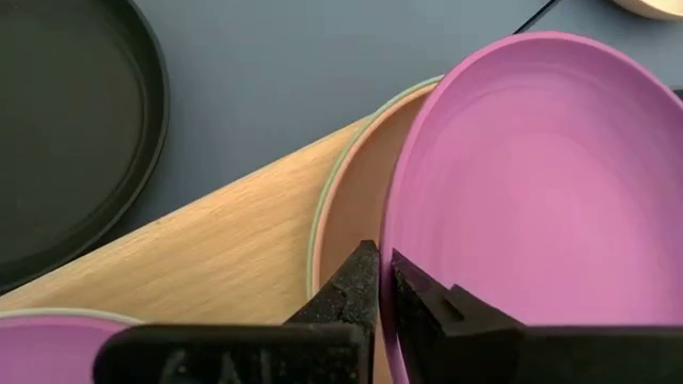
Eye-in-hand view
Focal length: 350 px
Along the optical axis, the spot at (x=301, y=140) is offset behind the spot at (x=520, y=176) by 73 mm.
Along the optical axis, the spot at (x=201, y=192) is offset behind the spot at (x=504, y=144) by 57 mm.
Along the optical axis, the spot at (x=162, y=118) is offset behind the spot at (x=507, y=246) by 45 mm.
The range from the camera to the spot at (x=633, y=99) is 157 mm.
